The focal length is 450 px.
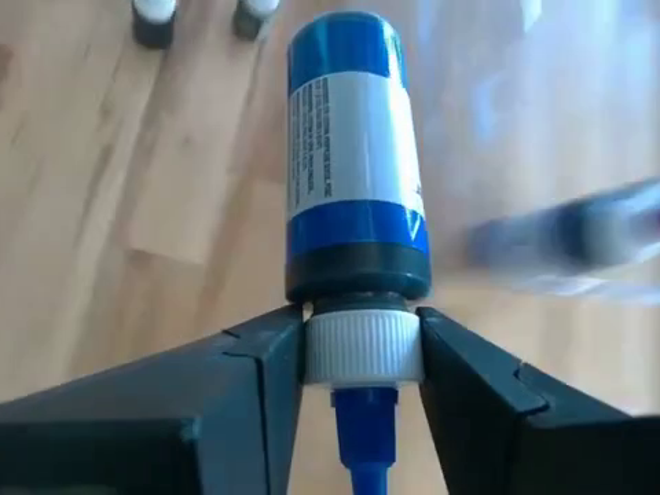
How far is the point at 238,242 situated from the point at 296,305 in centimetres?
12.1

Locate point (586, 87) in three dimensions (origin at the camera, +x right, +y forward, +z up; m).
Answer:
(0.191, 0.335, 0.119)

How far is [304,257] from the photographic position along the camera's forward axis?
100 mm

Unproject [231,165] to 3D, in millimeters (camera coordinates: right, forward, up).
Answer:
(-49, 222, 41)

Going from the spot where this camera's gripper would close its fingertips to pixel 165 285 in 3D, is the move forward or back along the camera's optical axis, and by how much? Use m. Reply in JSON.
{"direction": "forward", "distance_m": 0.093}

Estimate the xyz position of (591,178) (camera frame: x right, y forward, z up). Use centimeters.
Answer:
(18.8, 32.3, 5.0)

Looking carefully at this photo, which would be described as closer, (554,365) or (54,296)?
(54,296)

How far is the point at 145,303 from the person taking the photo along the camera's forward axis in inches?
7.78

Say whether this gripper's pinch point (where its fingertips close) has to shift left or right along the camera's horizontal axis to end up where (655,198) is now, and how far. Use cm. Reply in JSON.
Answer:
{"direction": "right", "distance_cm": 14.3}

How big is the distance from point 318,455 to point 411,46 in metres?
0.241

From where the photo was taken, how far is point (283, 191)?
231 millimetres

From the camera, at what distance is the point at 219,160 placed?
0.723 ft

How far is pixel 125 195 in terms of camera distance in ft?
0.659

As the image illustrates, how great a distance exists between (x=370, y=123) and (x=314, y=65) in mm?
23

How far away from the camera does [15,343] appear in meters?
0.176

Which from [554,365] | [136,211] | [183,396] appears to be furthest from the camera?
[554,365]

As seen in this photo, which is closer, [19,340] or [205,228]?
[19,340]

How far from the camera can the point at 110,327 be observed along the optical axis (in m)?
0.191

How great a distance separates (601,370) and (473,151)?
170 mm

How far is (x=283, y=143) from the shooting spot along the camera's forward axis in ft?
0.772

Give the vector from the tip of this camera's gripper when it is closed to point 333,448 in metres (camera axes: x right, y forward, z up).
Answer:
(-0.007, 0.112, -0.081)

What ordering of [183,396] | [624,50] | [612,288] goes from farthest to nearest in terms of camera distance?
[624,50], [612,288], [183,396]

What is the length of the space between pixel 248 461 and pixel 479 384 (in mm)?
37

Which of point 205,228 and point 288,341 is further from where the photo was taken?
point 205,228

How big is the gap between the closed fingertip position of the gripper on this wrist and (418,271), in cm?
2.0

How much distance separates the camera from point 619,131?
13.47 inches

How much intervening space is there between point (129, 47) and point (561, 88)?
28.7 cm
